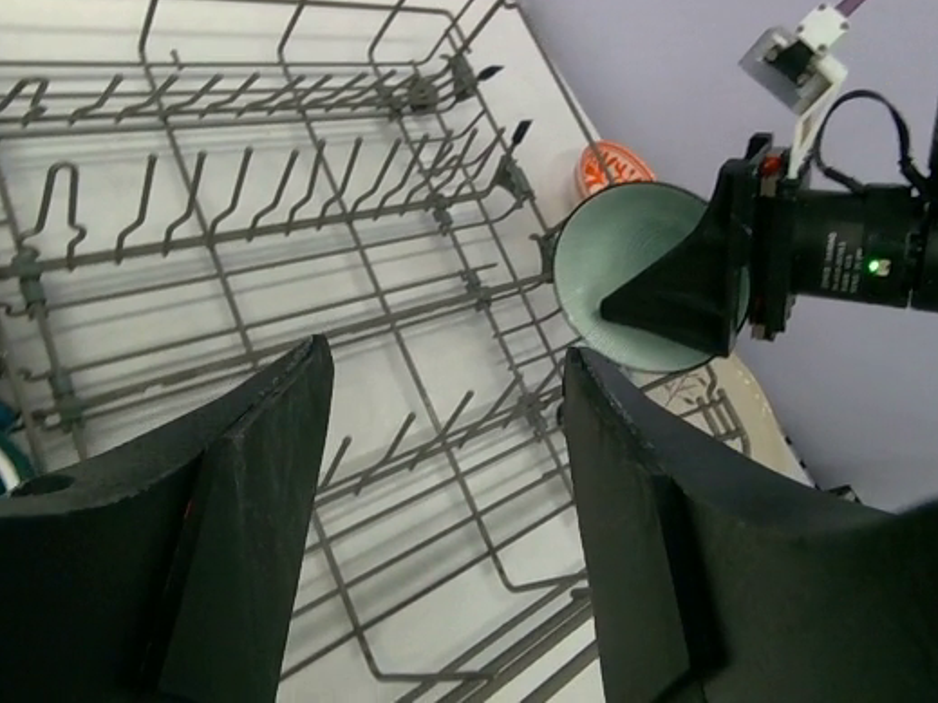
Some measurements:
Question: Would the horizontal pixel coordinate of the centre be smaller than that of the rack at pixel (161, 277)?
Answer: no

Question: Moving the rack at pixel (161, 277) the least distance sideways to touch a side border, which border, left or right, would it touch?
Answer: left

